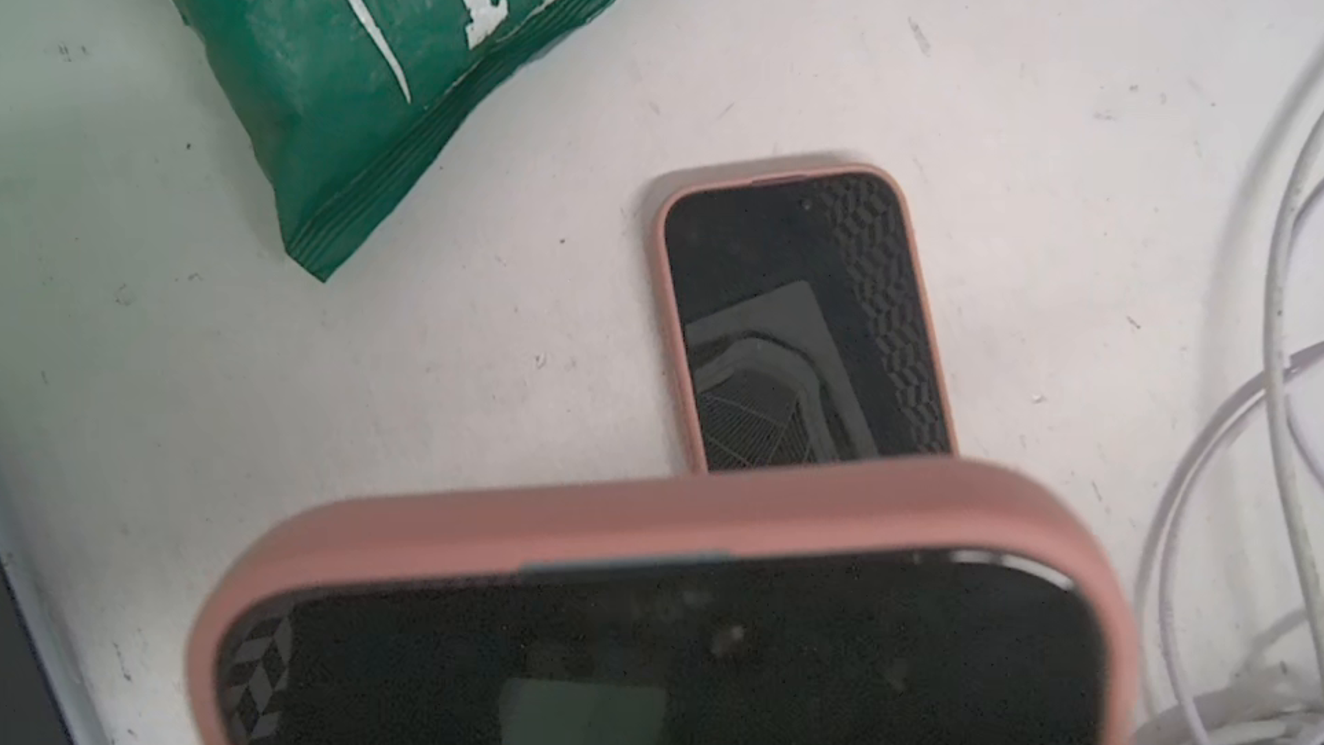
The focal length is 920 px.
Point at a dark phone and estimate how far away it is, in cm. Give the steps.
Location: (799, 333)
Edge pixels: (672, 341), (924, 305)
Apparent size = sqrt((924 - 672)**2 + (341 - 305)**2) = 255 px
Actual size ~ 7.3 cm
Distance from the camera = focal length * actual size / apparent size = 920 * 7.3 / 255 = 26.3 cm
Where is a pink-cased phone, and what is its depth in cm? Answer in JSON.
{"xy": [899, 505], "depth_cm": 6.4}
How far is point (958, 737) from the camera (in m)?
0.068
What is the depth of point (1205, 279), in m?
0.297
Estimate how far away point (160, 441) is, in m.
0.218
